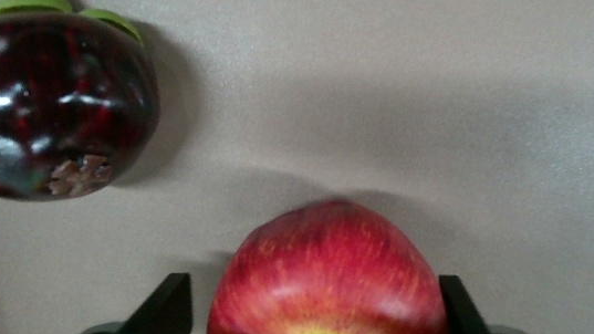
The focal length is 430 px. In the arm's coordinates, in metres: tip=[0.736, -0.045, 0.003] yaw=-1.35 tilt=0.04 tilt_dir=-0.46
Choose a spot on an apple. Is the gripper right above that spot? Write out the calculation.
Apple: at (329, 310)
Spot straight below the gripper: (314, 299)
Error right in the image ≈ 0.006 m
Error up in the image ≈ 0.021 m, after correcting for the viewing angle (in raw pixels, the point is below the landing spot)
Image right, in the arm's axes = (cos(yaw), sin(yaw)) = (cos(-1.35), sin(-1.35)) = (0.219, -0.976)
Image up, in the arm's axes = (-sin(yaw), cos(yaw)) = (0.976, 0.219)
Move = error right × image right + error up × image up = 0.006 × (0.219, -0.976) + 0.021 × (0.976, 0.219) = (0.022, -0.001) m
New position = tip + move = (0.736, -0.045) + (0.022, -0.001) = (0.758, -0.046) m
Distance to move = √(0.022² + (-0.001)²) = 0.022 m
Lined up (within 0.02 m)? 0.022 ≥ 0.02, so no
